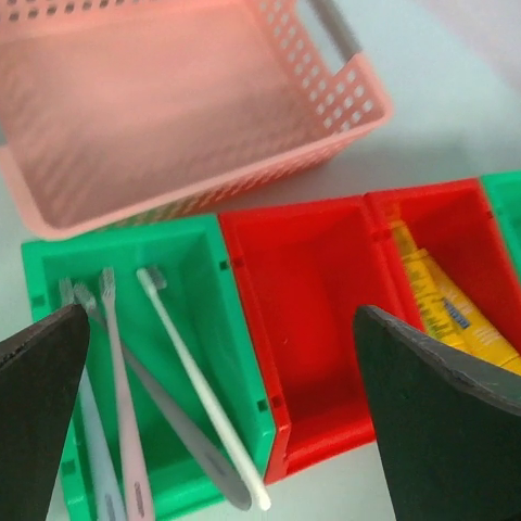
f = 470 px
Query: If the gripper moves 2 inches in the direction it points, is it still short of the toothbrush at (151, 279), or not?
(A) No (B) Yes
Result: (B) Yes
Query: How far to the left or right of where the gripper is pointing is the toothbrush at (151, 279)?
(A) right 2.0 inches (B) left 2.0 inches
Result: (B) left 2.0 inches
